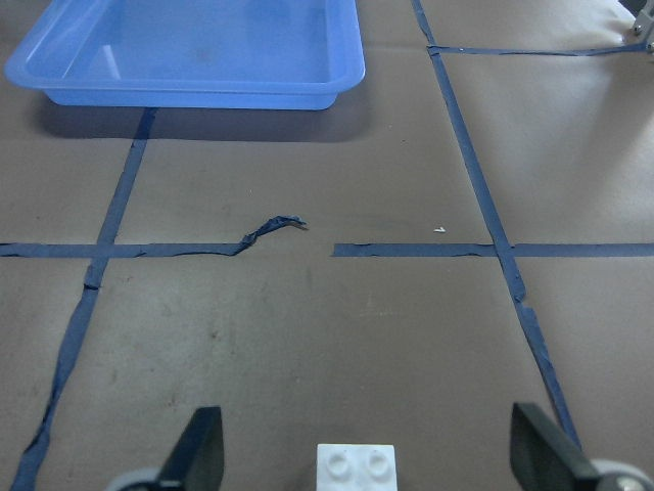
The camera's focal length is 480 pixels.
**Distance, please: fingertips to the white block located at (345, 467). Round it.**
About 4 cm.

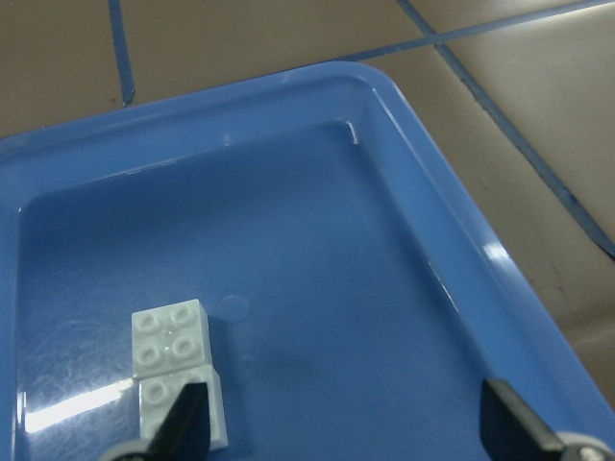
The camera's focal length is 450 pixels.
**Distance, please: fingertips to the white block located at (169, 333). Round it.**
About 9 cm.

